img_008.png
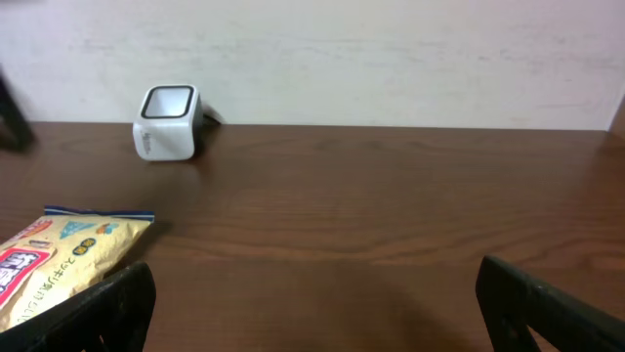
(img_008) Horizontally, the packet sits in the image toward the left.
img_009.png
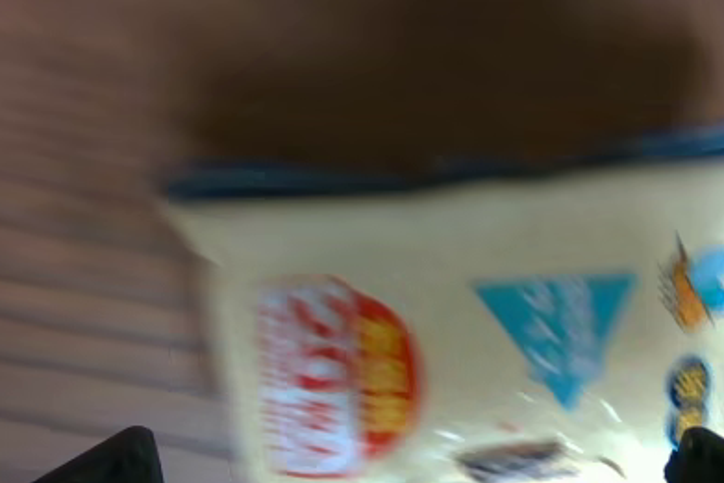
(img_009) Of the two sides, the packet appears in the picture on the right.
